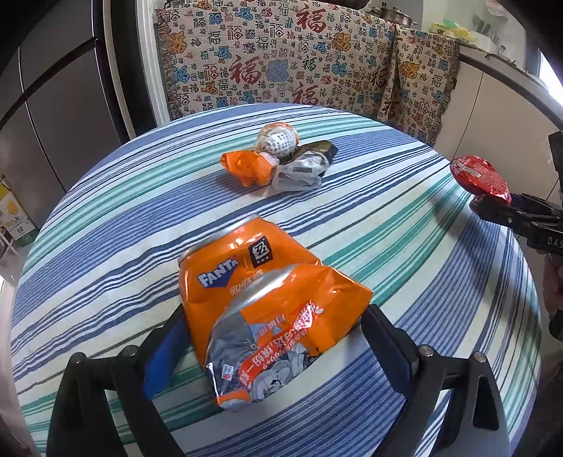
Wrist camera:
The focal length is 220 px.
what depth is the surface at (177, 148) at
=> Somewhere near 24.6cm.
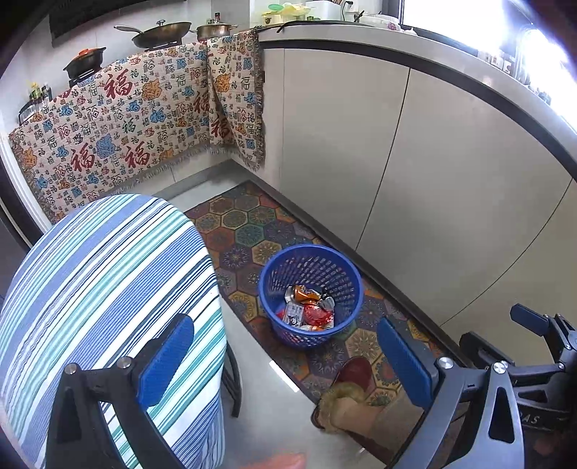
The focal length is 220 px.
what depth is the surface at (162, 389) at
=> Somewhere near 6.6cm.
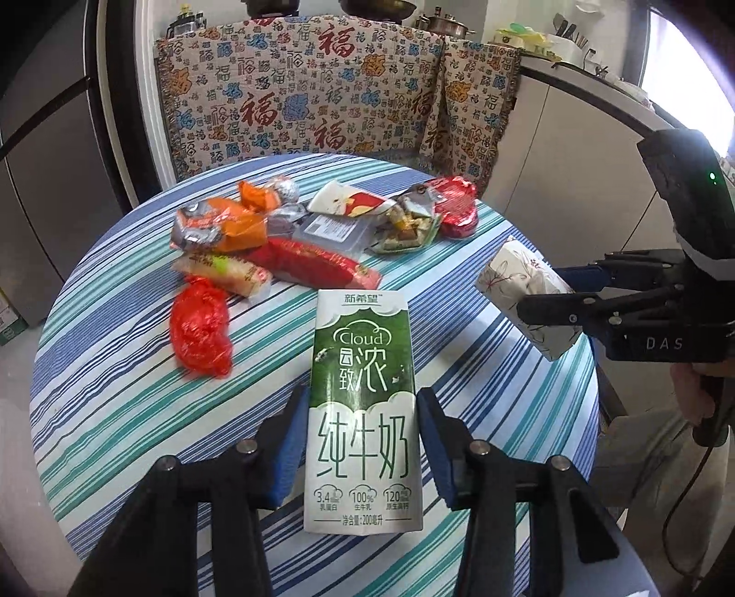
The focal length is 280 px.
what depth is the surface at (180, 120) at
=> Somewhere near 55.4cm.
